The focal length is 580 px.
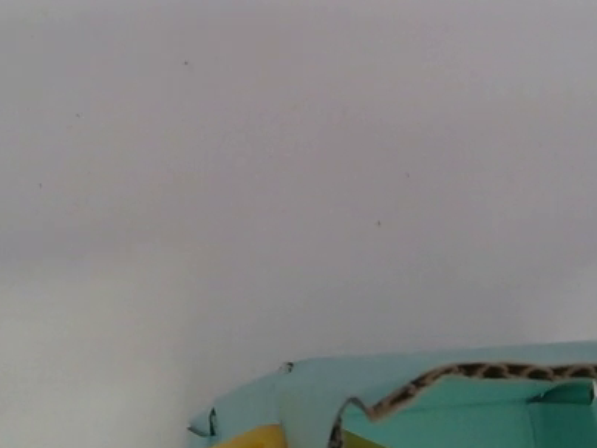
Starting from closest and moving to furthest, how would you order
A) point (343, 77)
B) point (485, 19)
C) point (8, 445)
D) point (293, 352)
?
1. point (8, 445)
2. point (293, 352)
3. point (343, 77)
4. point (485, 19)

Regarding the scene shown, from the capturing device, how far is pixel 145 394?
8.49 inches

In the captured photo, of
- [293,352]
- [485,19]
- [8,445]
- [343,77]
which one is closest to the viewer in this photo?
[8,445]

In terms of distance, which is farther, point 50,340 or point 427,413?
point 427,413

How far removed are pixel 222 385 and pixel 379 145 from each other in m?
0.131

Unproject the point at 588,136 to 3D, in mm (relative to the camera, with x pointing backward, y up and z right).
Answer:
(-310, 45, 152)

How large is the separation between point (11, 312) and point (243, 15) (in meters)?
0.168

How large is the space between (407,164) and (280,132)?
6.2 cm

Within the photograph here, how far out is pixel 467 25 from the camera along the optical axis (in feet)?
1.021

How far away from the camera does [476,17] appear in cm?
31.5

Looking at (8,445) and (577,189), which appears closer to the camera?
(8,445)

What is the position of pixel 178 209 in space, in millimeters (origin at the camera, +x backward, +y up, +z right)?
(-241, 6, -50)

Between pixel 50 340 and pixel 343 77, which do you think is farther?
pixel 343 77

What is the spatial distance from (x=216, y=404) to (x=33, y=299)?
0.081 m

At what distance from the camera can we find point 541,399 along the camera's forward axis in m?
0.250

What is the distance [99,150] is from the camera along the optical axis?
0.239 meters

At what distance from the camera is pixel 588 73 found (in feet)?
1.061

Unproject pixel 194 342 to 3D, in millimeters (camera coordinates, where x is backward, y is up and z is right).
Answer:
(-226, -47, -41)

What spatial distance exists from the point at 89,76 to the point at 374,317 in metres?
0.161

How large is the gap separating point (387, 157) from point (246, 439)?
0.683ft

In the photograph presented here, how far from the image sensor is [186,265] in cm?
23.4

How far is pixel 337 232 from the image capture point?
0.256m

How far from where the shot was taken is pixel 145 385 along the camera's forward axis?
0.710 ft
